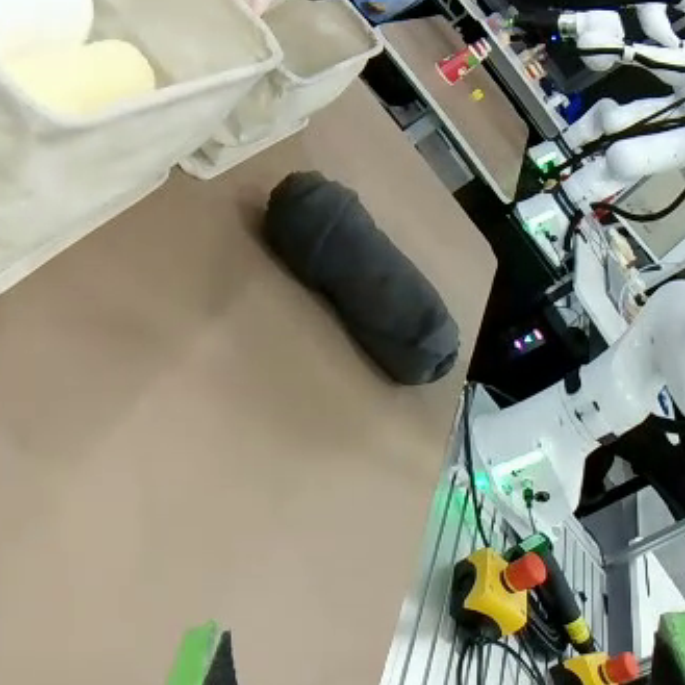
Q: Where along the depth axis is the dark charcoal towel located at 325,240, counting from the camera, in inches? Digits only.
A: 23.0
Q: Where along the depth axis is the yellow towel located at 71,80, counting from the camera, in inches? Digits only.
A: 14.3
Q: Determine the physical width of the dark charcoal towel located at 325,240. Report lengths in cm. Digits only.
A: 6.9
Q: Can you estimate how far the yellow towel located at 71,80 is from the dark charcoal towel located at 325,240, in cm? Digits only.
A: 25.7
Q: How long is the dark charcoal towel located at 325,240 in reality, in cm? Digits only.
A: 21.2
